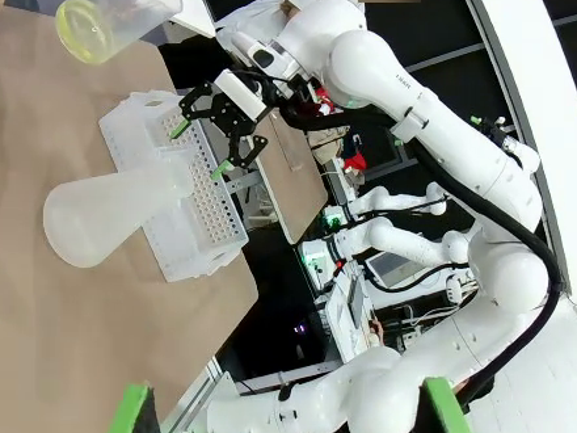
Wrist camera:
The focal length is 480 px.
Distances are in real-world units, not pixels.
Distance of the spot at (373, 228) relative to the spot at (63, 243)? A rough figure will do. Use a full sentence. The Euclidean distance from the spot at (63, 243) to the spot at (373, 228) measures 58in.
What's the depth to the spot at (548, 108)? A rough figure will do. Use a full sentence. Relative to the camera, the spot at (548, 108) sits at a depth of 150in.
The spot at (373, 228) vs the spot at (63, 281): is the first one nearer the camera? no
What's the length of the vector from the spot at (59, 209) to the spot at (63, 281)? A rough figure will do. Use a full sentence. Taking depth into account, the spot at (59, 209) and the spot at (63, 281) are 3in apart.
